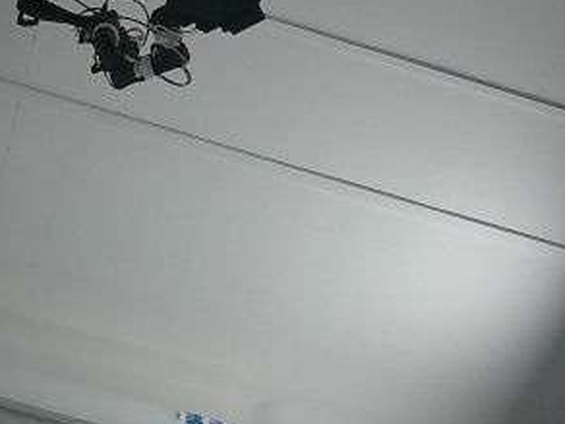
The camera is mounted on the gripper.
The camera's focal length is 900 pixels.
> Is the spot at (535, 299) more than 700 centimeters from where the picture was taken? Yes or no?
No.
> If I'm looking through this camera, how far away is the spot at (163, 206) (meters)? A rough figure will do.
2.76 meters.
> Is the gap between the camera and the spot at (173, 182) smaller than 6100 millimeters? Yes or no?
Yes.
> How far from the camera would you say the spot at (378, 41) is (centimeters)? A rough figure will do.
256 centimeters.
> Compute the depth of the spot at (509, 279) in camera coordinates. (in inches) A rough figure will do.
116 inches.
